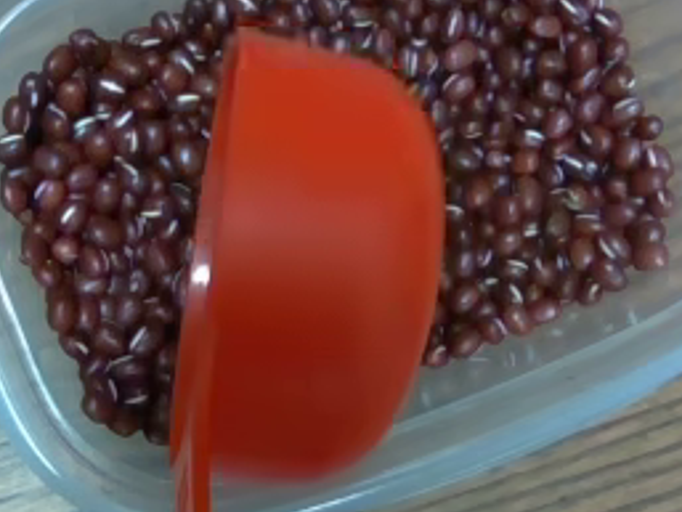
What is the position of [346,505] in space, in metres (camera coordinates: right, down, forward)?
(0.001, 0.045, 0.155)

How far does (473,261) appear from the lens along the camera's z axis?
0.198 meters

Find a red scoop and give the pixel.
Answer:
(301,256)

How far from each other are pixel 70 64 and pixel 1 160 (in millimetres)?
24

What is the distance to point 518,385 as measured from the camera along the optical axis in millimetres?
164

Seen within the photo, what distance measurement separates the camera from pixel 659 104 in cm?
19.7

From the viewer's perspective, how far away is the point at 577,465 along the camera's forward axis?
235 millimetres

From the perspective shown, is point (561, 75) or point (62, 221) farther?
point (561, 75)

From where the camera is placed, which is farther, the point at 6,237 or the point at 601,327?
the point at 601,327

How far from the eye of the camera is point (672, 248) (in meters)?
0.189

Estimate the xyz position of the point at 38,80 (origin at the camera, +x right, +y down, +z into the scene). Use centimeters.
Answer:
(-6.2, -3.6, 17.2)

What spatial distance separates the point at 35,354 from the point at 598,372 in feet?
0.336

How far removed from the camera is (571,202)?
0.652 ft

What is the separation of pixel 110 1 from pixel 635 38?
0.110 meters

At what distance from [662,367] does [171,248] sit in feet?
0.312

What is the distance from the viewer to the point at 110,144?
6.91 inches

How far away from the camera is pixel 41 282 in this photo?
0.547ft

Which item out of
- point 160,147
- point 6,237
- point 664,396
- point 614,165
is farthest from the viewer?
point 664,396
